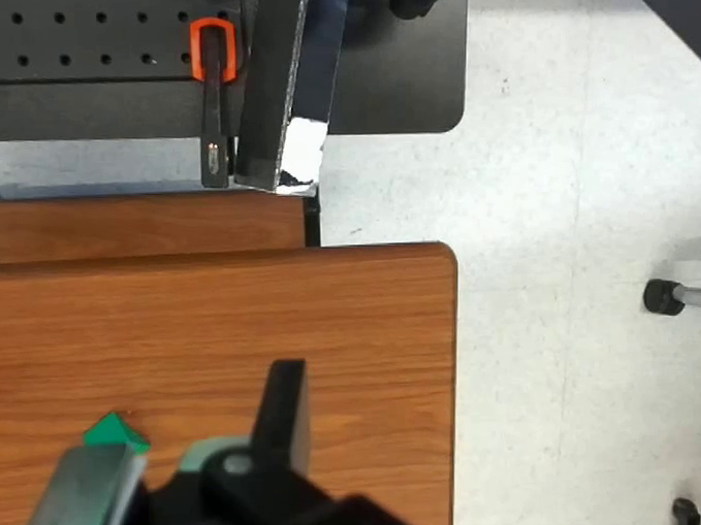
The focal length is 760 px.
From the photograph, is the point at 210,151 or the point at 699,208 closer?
the point at 210,151

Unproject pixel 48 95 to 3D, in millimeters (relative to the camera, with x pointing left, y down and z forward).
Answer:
(194, -107, 505)

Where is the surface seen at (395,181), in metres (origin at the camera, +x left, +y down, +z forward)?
(-0.077, -0.136, 1.272)

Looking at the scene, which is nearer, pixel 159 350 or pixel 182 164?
pixel 159 350

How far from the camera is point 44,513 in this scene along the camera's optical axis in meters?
0.105

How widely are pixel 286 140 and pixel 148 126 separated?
9.2cm

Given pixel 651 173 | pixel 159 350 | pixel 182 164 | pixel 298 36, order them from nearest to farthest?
pixel 298 36 < pixel 159 350 < pixel 182 164 < pixel 651 173

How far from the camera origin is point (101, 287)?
52.4 centimetres

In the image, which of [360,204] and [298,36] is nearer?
[298,36]

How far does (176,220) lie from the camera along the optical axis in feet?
2.810

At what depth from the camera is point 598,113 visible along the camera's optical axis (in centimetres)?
127.8

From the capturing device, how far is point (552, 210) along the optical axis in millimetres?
1312

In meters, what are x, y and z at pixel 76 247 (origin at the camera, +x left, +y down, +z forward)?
(0.299, -0.016, 0.850)

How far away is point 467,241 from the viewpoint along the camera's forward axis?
131.0 centimetres

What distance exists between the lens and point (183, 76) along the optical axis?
51.5 centimetres

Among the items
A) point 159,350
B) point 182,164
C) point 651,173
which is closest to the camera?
point 159,350

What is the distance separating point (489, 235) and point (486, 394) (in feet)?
0.988

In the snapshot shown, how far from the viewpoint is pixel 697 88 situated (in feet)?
4.210

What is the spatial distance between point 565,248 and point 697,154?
281mm

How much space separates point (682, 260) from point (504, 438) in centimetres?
46.6

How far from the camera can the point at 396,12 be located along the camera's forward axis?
520 mm

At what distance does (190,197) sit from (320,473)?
396 millimetres
